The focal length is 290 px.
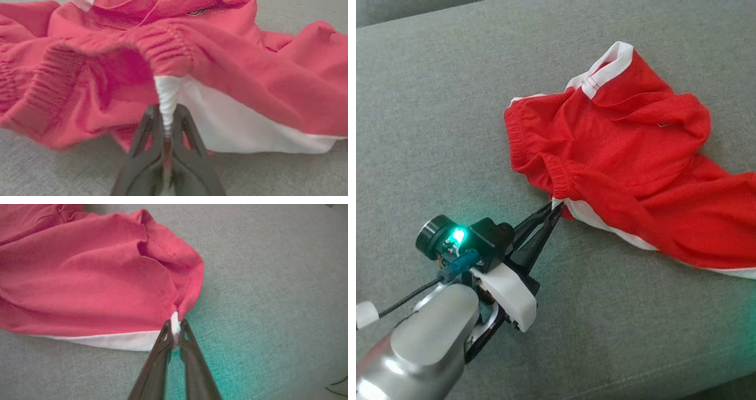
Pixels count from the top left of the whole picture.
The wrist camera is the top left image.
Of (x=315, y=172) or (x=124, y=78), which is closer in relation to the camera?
(x=124, y=78)

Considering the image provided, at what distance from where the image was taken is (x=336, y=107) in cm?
15.1

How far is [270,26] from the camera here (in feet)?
1.04

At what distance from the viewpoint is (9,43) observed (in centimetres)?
13.0

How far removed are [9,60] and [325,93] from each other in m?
0.15

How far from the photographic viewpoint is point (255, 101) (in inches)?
4.99

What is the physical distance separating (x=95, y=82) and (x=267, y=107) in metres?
0.08

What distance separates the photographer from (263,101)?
0.13 m

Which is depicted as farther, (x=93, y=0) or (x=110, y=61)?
(x=93, y=0)

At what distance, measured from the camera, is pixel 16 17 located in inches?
6.20

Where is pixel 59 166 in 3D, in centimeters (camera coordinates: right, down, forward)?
(-5.8, 3.5, 14.4)

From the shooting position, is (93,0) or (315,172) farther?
(93,0)

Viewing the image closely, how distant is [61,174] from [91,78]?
0.05 meters

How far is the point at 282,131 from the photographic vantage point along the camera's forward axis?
0.14 meters

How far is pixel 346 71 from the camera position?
0.731ft

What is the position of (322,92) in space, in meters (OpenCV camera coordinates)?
(0.075, -0.003, 0.147)

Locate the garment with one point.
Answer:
(167, 63)
